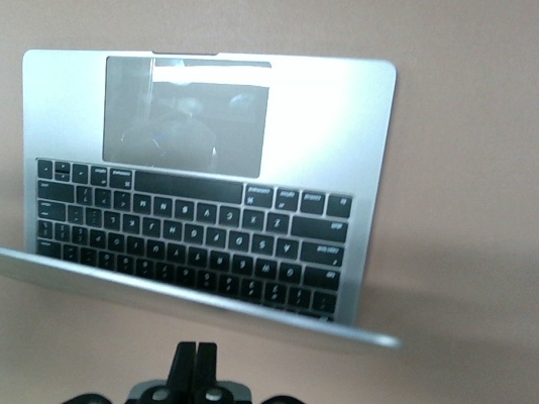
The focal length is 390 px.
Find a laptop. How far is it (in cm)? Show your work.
Location: (215, 177)
Endpoints: (199, 300), (210, 55)
Size in pixels = √((210 - 199)² + (300 - 55)²) = 245 px
True size ≈ 19.3 cm
Distance = focal length × true size / size in pixels = 390 × 19.3 / 245 = 30.7 cm
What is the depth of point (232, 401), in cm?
11.3
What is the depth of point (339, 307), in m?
0.297
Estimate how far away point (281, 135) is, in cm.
28.6
